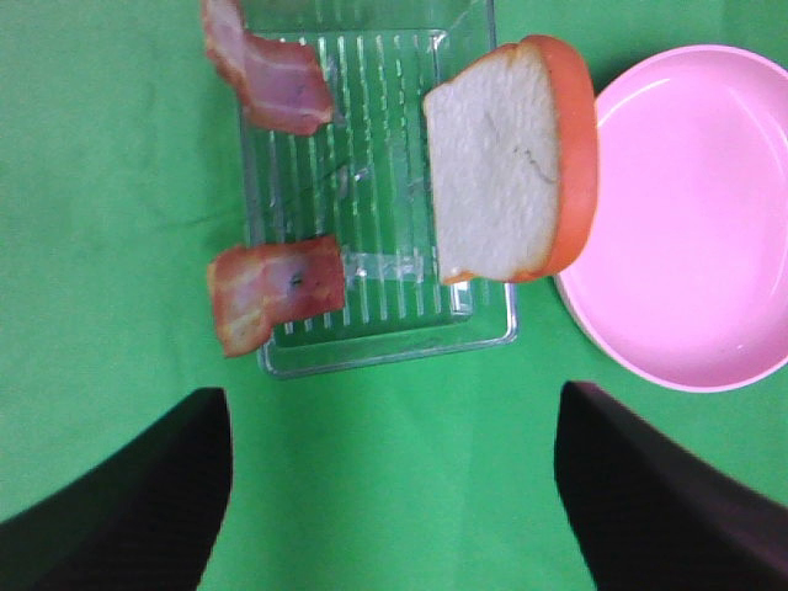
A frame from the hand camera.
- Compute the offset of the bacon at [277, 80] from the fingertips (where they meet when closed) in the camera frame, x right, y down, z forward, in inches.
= (-2.4, -5.3, 8.3)
